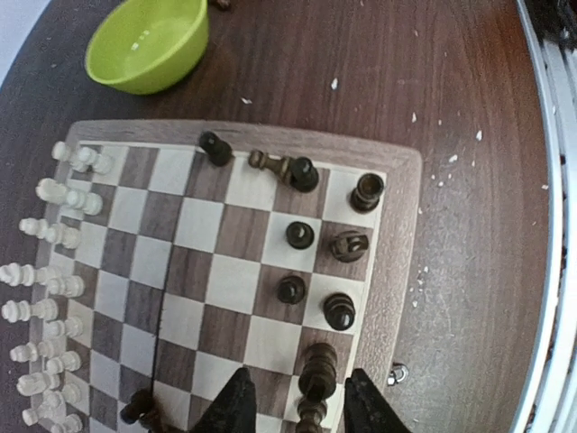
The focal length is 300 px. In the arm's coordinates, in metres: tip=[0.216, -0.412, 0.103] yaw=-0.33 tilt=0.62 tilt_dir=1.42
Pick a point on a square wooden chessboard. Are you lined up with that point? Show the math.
Square wooden chessboard: pixel (183, 257)
Where the gripper would land if it went straight down: (312, 351)
Error right in the image: about -0.082 m
Error up in the image: about 0.047 m
Image right, in the arm's axes = (cos(yaw), sin(yaw)) = (cos(-0.33), sin(-0.33)) = (0.946, -0.324)
Image up, in the arm's axes = (-sin(yaw), cos(yaw)) = (0.324, 0.946)
Move = error right * image right + error up * image up = -0.082 * (0.946, -0.324) + 0.047 * (0.324, 0.946) = (-0.062, 0.071) m
New position = tip + move = (0.216, -0.412) + (-0.062, 0.071) = (0.154, -0.341) m
Length of the move = sqrt((-0.062)^2 + 0.071^2) = 0.094 m
Lined up (within 0.02 m)? 0.094 >= 0.02, so no
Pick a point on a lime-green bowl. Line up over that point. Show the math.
Lime-green bowl: pixel (149, 42)
Where the gripper would land if it went straight down: (312, 351)
Error right in the image: about -0.153 m
Error up in the image: about 0.244 m
Image right, in the arm's axes = (cos(yaw), sin(yaw)) = (cos(-0.33), sin(-0.33)) = (0.946, -0.324)
Image up, in the arm's axes = (-sin(yaw), cos(yaw)) = (0.324, 0.946)
Move = error right * image right + error up * image up = -0.153 * (0.946, -0.324) + 0.244 * (0.324, 0.946) = (-0.066, 0.280) m
New position = tip + move = (0.216, -0.412) + (-0.066, 0.280) = (0.150, -0.132) m
Length of the move = sqrt((-0.066)^2 + 0.280^2) = 0.288 m
Lined up to begin with (within 0.02 m)? 0.288 >= 0.02, so no
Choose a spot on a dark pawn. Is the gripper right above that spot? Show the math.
Dark pawn: pixel (219, 151)
Where the gripper would land if it went straight down: (312, 351)
Error right in the image: about -0.055 m
Error up in the image: about 0.108 m
Image right, in the arm's axes = (cos(yaw), sin(yaw)) = (cos(-0.33), sin(-0.33)) = (0.946, -0.324)
Image up, in the arm's axes = (-sin(yaw), cos(yaw)) = (0.324, 0.946)
Move = error right * image right + error up * image up = -0.055 * (0.946, -0.324) + 0.108 * (0.324, 0.946) = (-0.017, 0.120) m
New position = tip + move = (0.216, -0.412) + (-0.017, 0.120) = (0.199, -0.292) m
Length of the move = sqrt((-0.017)^2 + 0.120^2) = 0.121 m
Lined up (within 0.02 m)? 0.121 >= 0.02, so no
